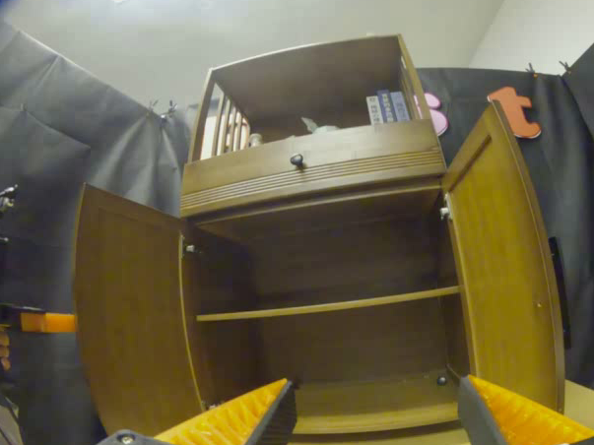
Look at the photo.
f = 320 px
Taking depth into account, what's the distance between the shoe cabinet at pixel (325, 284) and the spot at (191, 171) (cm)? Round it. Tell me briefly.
About 42cm apart.

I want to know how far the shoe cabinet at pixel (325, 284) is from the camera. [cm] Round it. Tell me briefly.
Maybe 73cm.

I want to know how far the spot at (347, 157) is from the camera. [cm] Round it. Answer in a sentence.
It's roughly 52cm from the lens.

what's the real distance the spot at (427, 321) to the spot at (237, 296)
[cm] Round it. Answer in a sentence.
They're about 44cm apart.

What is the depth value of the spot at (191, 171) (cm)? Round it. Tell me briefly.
About 60cm.

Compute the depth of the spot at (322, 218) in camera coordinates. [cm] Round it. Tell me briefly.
About 63cm.

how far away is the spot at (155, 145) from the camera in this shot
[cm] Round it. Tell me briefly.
Around 99cm.

